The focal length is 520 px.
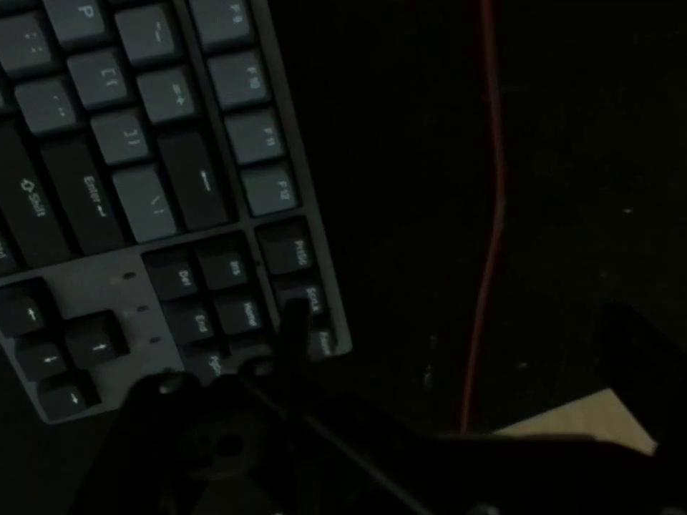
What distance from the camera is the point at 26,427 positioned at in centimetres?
23.2

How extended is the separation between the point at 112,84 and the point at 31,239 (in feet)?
0.20

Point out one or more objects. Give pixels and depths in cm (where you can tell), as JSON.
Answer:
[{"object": "red cable", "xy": [500, 202]}, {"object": "keyboard", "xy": [104, 136], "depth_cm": 16.7}]

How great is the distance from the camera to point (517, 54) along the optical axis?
8.37 inches

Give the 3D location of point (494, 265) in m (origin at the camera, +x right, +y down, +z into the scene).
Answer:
(0.071, 0.004, 0.245)

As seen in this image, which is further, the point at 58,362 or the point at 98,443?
the point at 98,443

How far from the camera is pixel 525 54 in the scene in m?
0.21

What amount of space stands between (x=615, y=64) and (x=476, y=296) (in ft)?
0.39

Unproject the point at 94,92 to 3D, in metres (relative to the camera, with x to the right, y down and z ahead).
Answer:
(-0.075, -0.050, 0.162)

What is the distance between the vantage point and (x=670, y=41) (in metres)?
0.22

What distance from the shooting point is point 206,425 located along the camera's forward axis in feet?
0.35

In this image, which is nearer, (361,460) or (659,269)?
(361,460)

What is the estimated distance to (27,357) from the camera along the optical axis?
0.633 feet

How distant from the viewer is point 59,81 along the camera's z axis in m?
0.16

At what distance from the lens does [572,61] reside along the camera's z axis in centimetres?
21.8

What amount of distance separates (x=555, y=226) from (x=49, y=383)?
224 mm

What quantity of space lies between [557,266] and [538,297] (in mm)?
18
